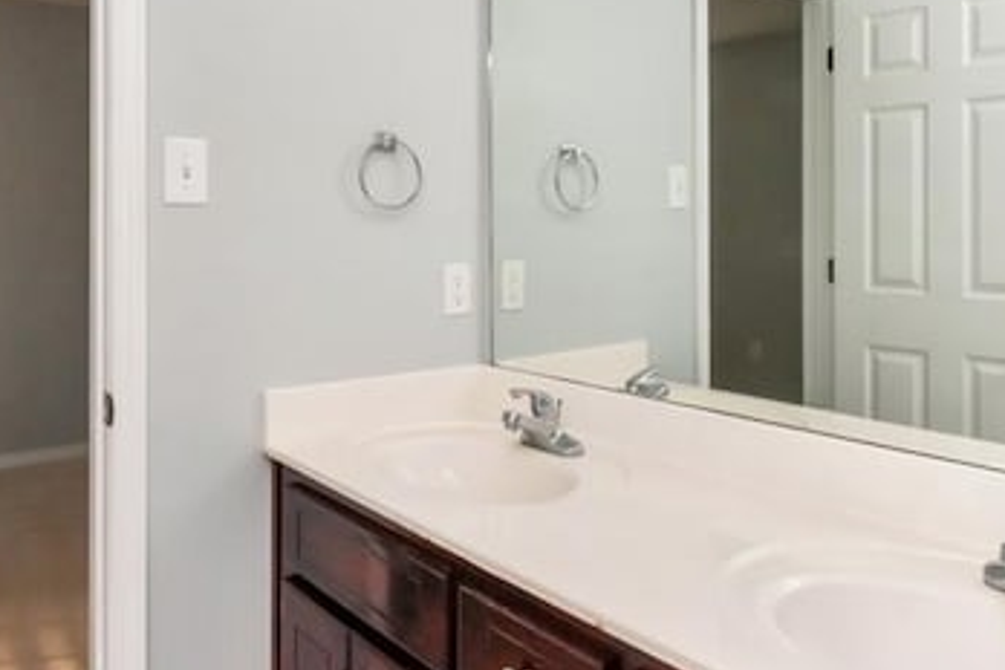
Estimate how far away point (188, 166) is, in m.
1.521
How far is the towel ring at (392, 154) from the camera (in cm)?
179.3
